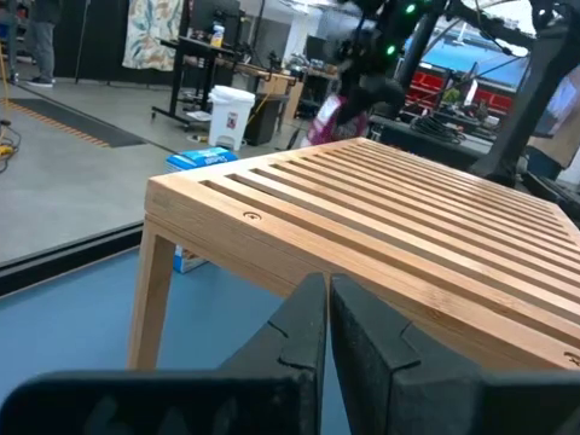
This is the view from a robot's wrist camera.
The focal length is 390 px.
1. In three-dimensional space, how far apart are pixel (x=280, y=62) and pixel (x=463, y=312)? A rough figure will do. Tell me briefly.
The estimated distance from pixel (x=463, y=312) to pixel (x=280, y=62) is 541 centimeters.
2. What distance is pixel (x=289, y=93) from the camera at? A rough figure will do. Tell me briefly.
In this image, the depth of pixel (x=289, y=93) is roughly 548 centimeters.
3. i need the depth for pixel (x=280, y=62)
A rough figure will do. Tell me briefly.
In camera coordinates, pixel (x=280, y=62) has a depth of 515 centimeters.
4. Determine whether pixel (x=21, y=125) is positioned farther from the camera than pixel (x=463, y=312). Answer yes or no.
Yes.
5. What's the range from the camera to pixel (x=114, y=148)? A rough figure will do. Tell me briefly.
The distance between the lens and pixel (x=114, y=148) is 329 centimeters.
